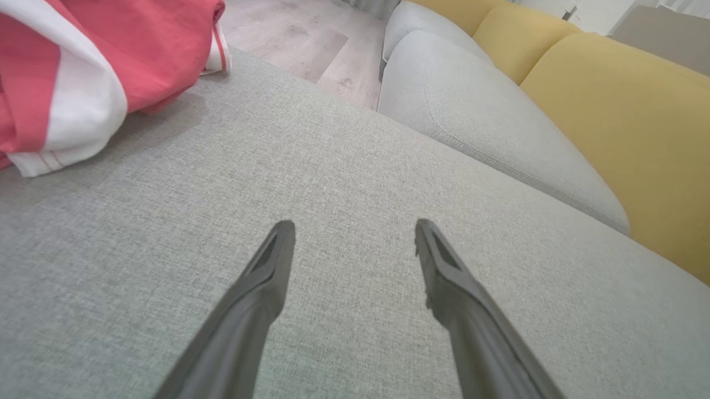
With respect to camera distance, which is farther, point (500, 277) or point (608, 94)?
point (608, 94)

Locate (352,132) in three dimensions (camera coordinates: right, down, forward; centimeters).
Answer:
(-0.2, -6.5, 30.3)

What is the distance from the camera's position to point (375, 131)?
33.0cm

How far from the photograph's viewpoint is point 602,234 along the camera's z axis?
0.40m

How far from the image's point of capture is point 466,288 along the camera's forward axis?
7.6 cm

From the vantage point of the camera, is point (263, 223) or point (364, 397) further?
point (263, 223)

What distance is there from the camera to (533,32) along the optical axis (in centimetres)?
154.3

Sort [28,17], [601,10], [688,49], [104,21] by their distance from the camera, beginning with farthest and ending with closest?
1. [601,10]
2. [688,49]
3. [104,21]
4. [28,17]

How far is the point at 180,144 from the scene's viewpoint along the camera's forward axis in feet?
0.65

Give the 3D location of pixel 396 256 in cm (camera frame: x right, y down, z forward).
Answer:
(2.7, 3.7, 20.0)

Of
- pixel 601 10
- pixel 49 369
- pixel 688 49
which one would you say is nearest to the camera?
pixel 49 369

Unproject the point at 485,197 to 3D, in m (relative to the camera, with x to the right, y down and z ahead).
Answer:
(0.132, -0.002, 0.313)

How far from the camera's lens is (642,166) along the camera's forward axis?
753 mm

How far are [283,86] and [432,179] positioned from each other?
18.2cm

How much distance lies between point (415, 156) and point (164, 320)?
0.26 m

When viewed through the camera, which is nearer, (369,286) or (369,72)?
(369,286)

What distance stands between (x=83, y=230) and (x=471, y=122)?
62.2 centimetres

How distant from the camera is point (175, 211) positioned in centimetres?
16.1

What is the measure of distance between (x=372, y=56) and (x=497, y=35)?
811 mm

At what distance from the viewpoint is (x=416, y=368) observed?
0.15 m

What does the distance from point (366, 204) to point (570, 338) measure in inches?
6.73

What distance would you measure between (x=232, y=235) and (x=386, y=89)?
1.01 m

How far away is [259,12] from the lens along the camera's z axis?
1.71 meters
